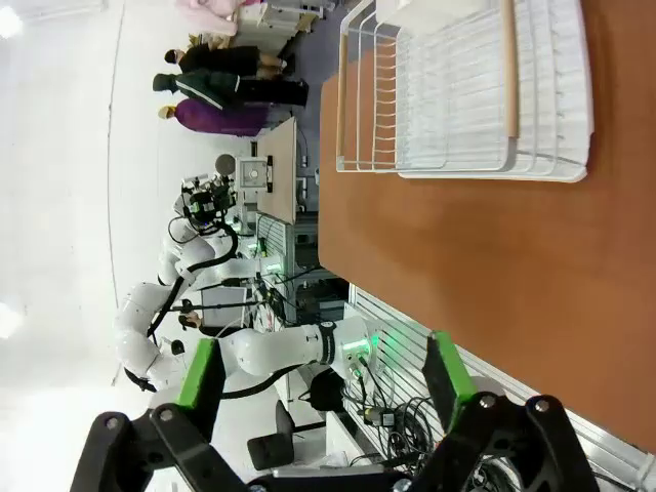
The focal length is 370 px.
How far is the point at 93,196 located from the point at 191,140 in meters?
1.284

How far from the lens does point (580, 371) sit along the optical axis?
13.92 inches

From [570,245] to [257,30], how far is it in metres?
4.128

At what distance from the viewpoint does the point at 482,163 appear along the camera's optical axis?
511 mm

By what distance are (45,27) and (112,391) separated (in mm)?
4472

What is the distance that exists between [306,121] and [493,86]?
375.0 cm

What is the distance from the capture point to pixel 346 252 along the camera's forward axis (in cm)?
100.8

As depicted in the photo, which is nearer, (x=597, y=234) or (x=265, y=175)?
(x=597, y=234)

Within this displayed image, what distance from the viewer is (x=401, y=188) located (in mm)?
739

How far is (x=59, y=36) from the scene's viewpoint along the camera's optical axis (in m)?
2.967

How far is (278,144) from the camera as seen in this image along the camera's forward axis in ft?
7.631

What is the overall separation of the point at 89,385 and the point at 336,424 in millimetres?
3770

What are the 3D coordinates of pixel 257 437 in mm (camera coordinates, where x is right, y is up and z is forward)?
(-735, -1886, 3472)

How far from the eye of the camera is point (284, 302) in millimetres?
2167

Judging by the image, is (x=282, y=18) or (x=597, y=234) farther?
(x=282, y=18)

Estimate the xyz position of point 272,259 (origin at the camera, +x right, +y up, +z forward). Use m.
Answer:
(-0.338, -0.035, 2.194)

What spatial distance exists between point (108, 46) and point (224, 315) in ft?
11.063

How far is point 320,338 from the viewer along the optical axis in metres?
1.038

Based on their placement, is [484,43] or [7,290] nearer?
[484,43]

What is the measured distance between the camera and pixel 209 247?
1.139 metres

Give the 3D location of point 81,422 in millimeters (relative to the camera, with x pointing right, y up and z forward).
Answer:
(-2963, -2020, 3419)

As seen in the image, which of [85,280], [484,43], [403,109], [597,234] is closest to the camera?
[597,234]

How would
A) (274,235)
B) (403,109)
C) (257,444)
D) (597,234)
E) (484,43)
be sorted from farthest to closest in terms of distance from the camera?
(257,444) → (274,235) → (403,109) → (484,43) → (597,234)
